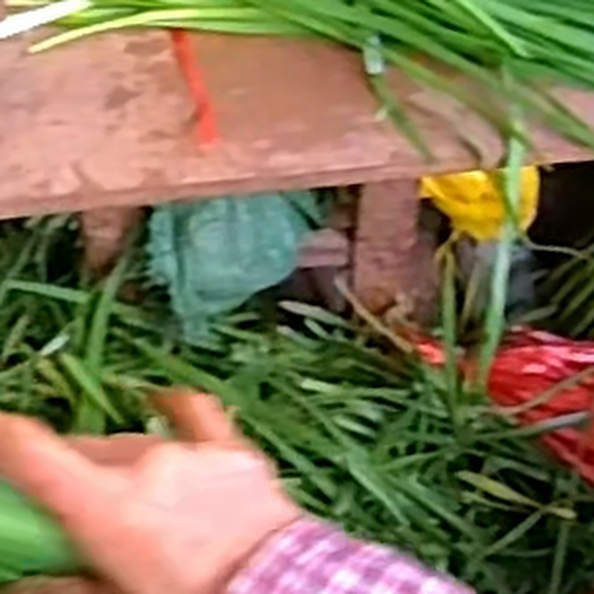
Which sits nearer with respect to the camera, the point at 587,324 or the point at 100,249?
the point at 100,249

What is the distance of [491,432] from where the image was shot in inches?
33.07

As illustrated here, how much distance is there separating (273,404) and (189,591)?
37.9 cm

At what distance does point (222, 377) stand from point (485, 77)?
0.27 meters

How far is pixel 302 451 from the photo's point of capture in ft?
2.42

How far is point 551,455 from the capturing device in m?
0.84

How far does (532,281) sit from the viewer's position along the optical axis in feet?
3.25

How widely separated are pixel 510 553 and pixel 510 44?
0.34 m

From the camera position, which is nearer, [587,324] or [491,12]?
[491,12]

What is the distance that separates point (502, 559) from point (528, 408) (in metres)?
0.12

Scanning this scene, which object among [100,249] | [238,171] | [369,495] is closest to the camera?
[238,171]

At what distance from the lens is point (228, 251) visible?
0.77 metres

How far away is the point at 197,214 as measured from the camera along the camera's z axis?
0.76m

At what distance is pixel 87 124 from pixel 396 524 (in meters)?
0.29

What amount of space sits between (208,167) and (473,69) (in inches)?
5.74

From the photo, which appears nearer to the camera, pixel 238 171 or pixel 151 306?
pixel 238 171

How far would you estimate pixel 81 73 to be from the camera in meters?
0.66

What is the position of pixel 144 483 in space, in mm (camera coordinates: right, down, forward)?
(-50, 62, 414)

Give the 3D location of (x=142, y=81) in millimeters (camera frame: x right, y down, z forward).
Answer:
(-82, -115, 651)

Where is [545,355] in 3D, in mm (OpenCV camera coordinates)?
(179, 42, 869)

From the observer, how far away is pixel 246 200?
0.77 m

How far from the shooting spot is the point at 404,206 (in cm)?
79.6

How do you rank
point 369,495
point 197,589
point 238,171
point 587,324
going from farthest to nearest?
point 587,324
point 369,495
point 238,171
point 197,589
